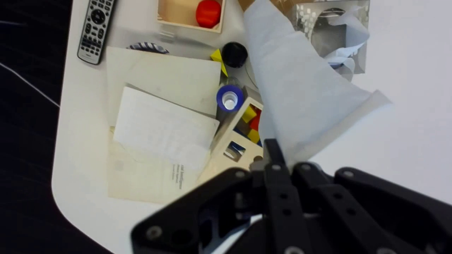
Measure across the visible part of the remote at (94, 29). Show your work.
Actual size ≈ 4.9 cm
Edge pixels: (83, 26), (106, 32)
Apparent size = √((106 − 83)² + (32 − 26)²) = 24 px
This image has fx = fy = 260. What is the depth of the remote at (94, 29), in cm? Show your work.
Distance = focal length × actual size / apparent size = 260 × 4.9 / 24 = 53.1 cm
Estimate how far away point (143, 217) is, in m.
0.721
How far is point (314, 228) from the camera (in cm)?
9.0
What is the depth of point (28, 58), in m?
1.309
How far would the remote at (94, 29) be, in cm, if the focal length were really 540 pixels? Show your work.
Distance = focal length × actual size / apparent size = 540 × 4.9 / 24 = 110.2 cm
